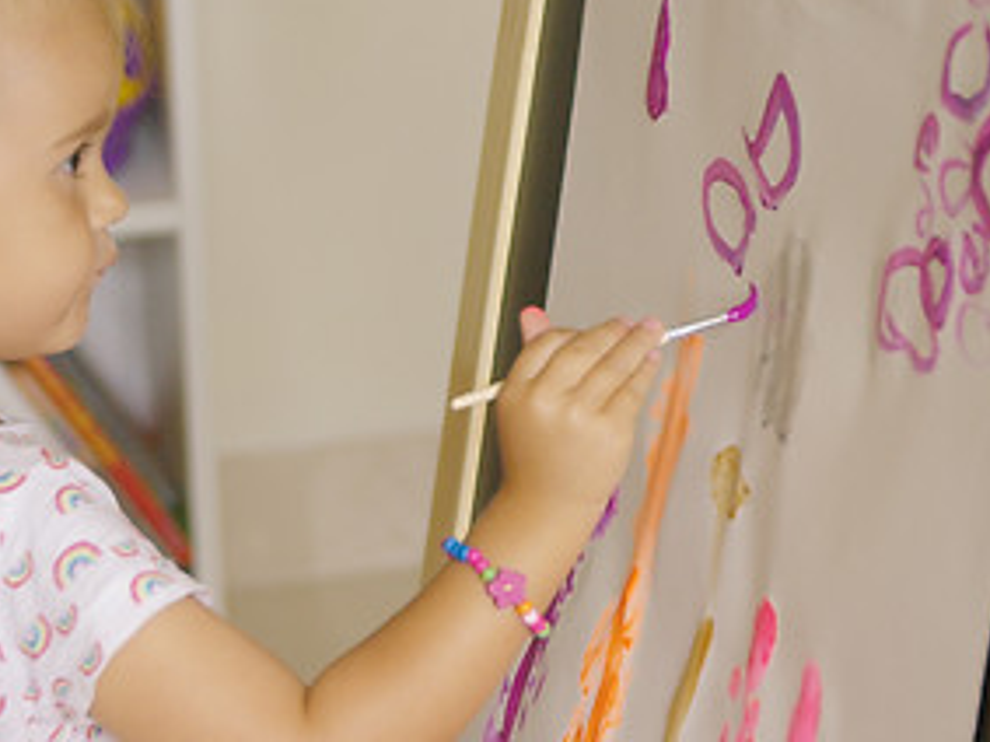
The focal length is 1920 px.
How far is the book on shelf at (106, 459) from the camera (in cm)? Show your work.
Opposite edges: (27, 361), (193, 565)
Actual span ~ 26.4 cm
Apparent span = sqrt((193 - 27)**2 + (565 - 361)**2) = 263 px
Distance = focal length * actual span / apparent span = 1920 * 26.4 / 263 = 192.7 cm
